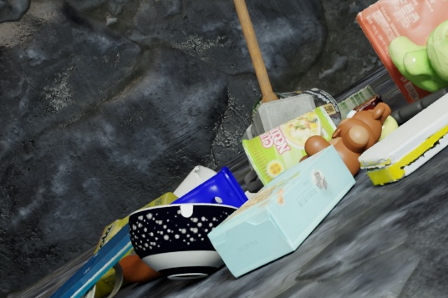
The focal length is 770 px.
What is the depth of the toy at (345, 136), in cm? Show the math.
Opposite edges: (301, 161), (390, 109)
Physical size ~ 11.8 cm
Size in pixels = sqrt((390 - 301)**2 + (161 - 109)**2) = 103 px
Depth = focal length * physical size / size in pixels = 770 * 11.8 / 103 = 88.2 cm
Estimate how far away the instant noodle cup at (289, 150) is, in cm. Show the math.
Opposite edges: (250, 164), (336, 125)
Physical size ~ 11.6 cm
Size in pixels = sqrt((336 - 250)**2 + (164 - 125)**2) = 94 px
Depth = focal length * physical size / size in pixels = 770 * 11.6 / 94 = 95.0 cm
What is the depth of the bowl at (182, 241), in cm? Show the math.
Opposite edges: (130, 216), (229, 216)
Physical size ~ 10.5 cm
Size in pixels = 229 - 130 = 99 px
Depth = focal length * physical size / size in pixels = 770 * 10.5 / 99 = 81.7 cm
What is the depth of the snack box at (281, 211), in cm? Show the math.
Opposite edges: (224, 265), (344, 164)
Physical size ~ 15.4 cm
Size in pixels = sqrt((344 - 224)**2 + (265 - 164)**2) = 157 px
Depth = focal length * physical size / size in pixels = 770 * 15.4 / 157 = 75.5 cm
